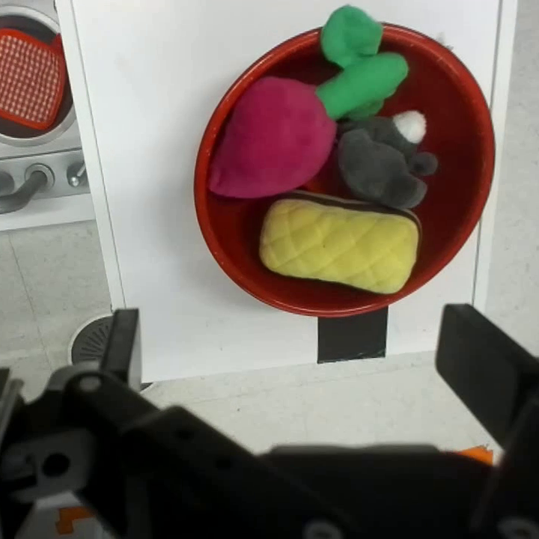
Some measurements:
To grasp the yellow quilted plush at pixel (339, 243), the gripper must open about 4.1 cm.
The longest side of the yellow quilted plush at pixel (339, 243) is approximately 8.3 cm.
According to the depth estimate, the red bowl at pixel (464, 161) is 29.7 cm from the camera.
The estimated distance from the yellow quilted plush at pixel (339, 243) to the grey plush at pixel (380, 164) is 4.7 cm.
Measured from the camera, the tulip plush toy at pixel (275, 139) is 27.6 cm away.
